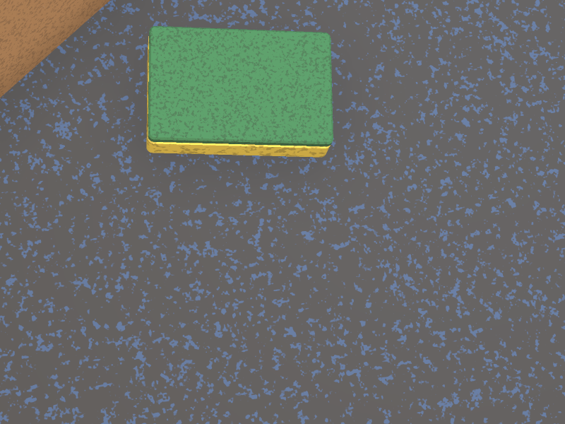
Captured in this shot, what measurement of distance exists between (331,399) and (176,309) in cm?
9.4

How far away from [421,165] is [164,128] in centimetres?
14.6

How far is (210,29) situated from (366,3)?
100 millimetres

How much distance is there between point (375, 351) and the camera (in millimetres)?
751

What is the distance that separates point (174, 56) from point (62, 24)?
0.062 metres

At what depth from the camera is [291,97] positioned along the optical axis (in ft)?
2.477

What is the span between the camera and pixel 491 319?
0.765 metres

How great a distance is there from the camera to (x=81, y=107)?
30.13 inches

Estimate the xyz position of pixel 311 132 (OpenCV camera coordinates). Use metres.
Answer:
(0.015, -0.042, 0.751)

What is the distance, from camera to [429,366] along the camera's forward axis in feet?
2.471

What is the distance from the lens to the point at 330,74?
0.761m

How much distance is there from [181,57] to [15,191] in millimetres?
113

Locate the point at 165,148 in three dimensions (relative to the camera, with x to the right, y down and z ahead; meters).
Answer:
(-0.062, -0.034, 0.755)

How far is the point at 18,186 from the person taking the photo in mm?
749

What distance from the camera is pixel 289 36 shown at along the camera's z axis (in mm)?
764

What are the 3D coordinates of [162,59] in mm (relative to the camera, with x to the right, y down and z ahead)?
(-64, -81, 751)

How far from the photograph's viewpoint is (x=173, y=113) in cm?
74.4

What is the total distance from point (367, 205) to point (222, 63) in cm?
11.0
